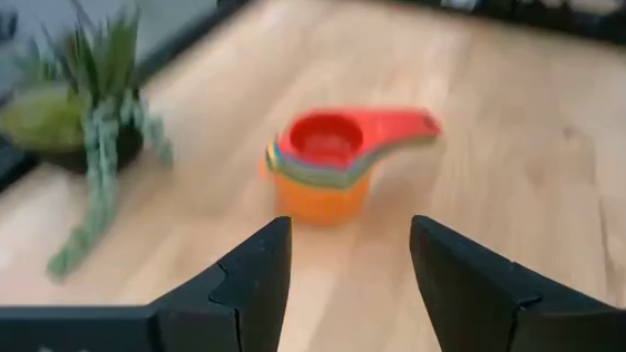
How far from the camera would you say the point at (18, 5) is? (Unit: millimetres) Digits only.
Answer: 2395
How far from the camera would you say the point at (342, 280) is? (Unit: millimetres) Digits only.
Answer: 277
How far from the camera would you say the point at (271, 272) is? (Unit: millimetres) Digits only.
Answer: 76
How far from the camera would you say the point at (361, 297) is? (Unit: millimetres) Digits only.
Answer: 267
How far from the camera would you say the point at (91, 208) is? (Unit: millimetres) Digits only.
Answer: 301
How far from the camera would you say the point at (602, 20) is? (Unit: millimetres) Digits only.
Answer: 487
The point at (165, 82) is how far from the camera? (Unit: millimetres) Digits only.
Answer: 445
